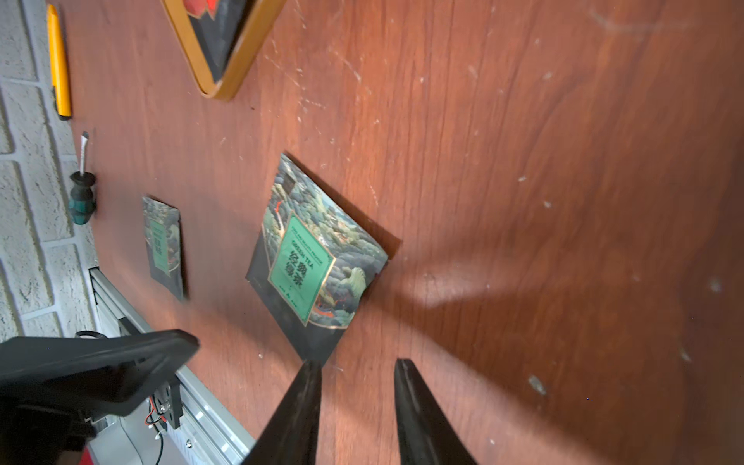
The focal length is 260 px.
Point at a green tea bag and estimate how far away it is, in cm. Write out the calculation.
Pixel: (161, 215)
Opposite edges: (160, 202), (166, 287)
Size in the image = sqrt((166 - 160)**2 + (287 - 202)**2) = 85 px
True size ~ 8.5 cm
Depth = focal length * true size / size in the image = 260 * 8.5 / 85 = 26.0 cm
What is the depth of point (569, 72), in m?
0.071
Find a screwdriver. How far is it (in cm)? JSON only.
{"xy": [81, 205], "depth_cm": 40.7}
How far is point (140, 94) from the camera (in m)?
0.234
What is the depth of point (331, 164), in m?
0.122
